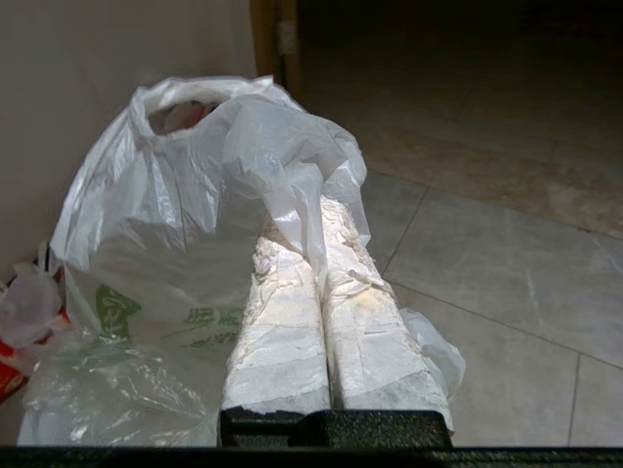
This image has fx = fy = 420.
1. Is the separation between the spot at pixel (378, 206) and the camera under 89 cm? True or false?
False.
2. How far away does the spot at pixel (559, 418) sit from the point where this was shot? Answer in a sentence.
The spot at pixel (559, 418) appears at a camera distance of 78.4 cm.
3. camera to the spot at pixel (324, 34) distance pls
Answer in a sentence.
Relative to the camera, the spot at pixel (324, 34) sits at a depth of 205.7 cm.
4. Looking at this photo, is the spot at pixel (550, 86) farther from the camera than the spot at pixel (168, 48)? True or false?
True.
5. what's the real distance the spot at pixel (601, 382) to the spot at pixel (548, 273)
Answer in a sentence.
The distance separating the spot at pixel (601, 382) and the spot at pixel (548, 273) is roughly 26.1 cm.
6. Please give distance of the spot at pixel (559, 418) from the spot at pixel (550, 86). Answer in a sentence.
The spot at pixel (559, 418) and the spot at pixel (550, 86) are 128.5 cm apart.
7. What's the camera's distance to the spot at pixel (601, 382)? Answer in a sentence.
The z-distance from the camera to the spot at pixel (601, 382) is 83.0 cm.
